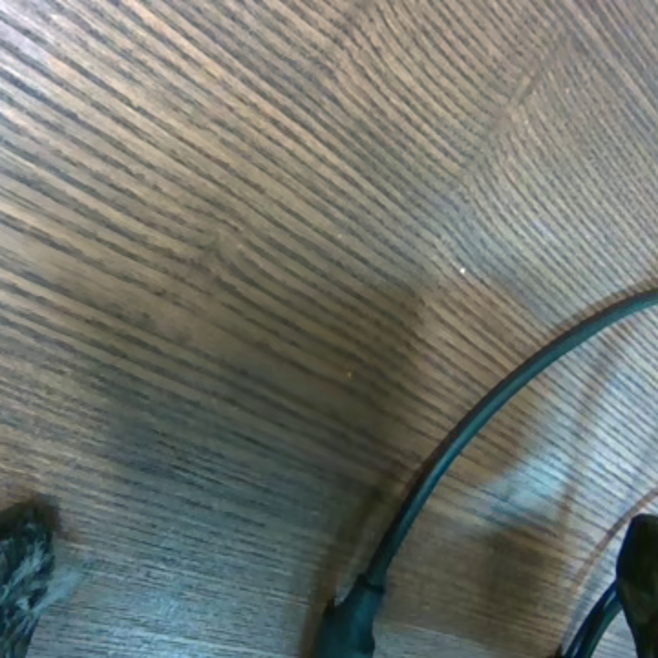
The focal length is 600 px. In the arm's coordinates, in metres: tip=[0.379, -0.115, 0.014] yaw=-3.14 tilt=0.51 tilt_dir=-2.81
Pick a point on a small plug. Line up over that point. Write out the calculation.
Small plug: pixel (360, 604)
Spot straight below the gripper: (271, 461)
Error right in the picture ≈ 0.019 m
Error up in the picture ≈ -0.040 m
Picture right, in the arm's axes = (cos(yaw), sin(yaw)) = (cos(-3.14), sin(-3.14)) = (-1.000, -0.002)
Picture up, in the arm's axes = (-sin(yaw), cos(yaw)) = (0.002, -1.000)
Move = error right · picture right + error up · picture up = 0.019 · (-1.000, -0.002) + (-0.040) · (0.002, -1.000) = (-0.019, 0.040) m
Target = tip + move = (0.379, -0.115) + (-0.019, 0.040) = (0.360, -0.075) m
Distance to move = √((-0.019)² + 0.040²) = 0.044 m
Lined up already (within 0.02 m)? 0.044 ≥ 0.02, so no
